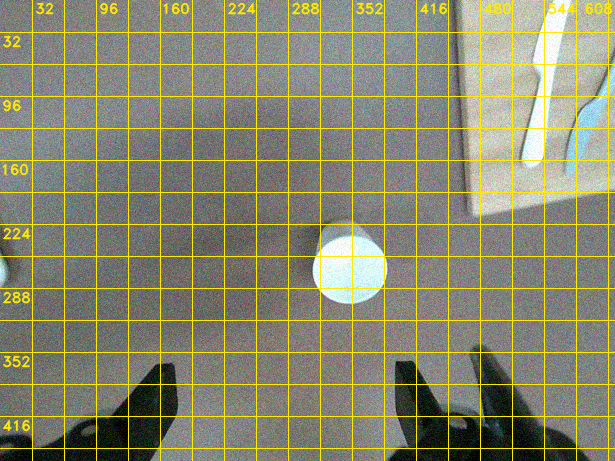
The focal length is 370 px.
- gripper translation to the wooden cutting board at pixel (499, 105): Right 21.3 centimetres; up 16.6 centimetres; forward 24.4 centimetres
